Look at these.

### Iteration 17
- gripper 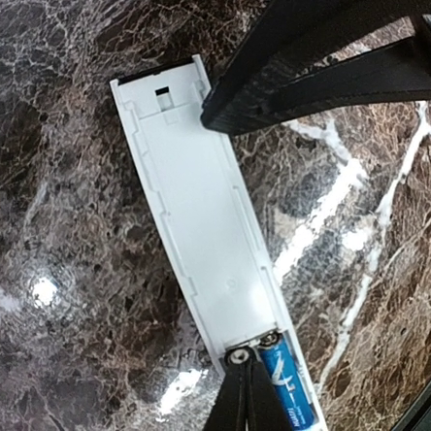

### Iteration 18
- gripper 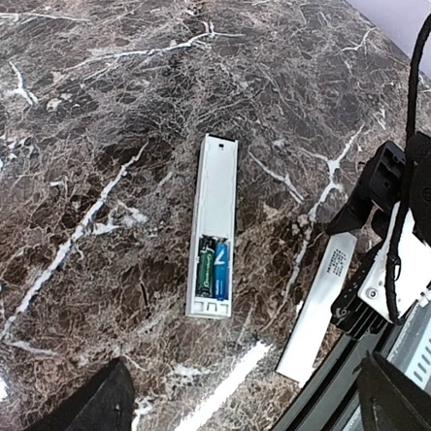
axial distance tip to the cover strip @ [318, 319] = 14.2 cm
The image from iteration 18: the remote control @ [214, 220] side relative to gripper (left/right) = Left
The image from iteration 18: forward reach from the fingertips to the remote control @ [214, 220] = 16.1 cm
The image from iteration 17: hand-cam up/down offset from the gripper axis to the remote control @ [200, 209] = Up by 4.5 cm
